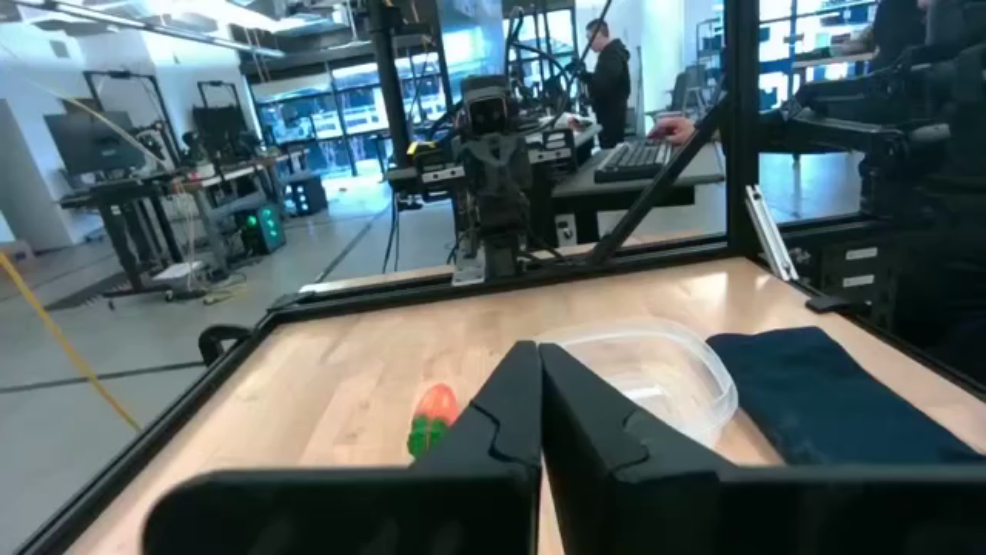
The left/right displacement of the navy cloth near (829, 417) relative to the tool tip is 24.3 centimetres to the right.
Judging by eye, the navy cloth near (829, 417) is 37.7 centimetres from the camera.
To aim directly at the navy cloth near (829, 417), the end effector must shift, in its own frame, down.
